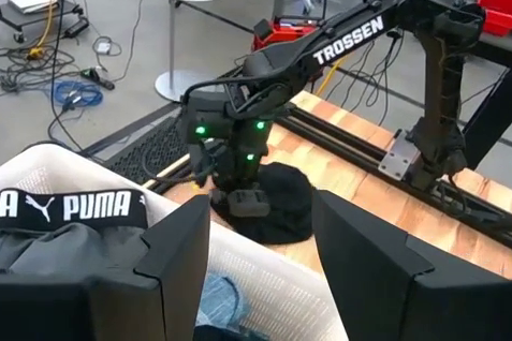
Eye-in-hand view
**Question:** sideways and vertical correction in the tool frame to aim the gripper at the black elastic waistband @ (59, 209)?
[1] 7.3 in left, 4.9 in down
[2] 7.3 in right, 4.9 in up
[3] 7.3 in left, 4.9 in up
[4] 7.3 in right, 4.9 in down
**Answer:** [1] 7.3 in left, 4.9 in down

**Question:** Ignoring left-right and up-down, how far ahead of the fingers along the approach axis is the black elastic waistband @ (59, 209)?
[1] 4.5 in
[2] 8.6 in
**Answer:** [2] 8.6 in

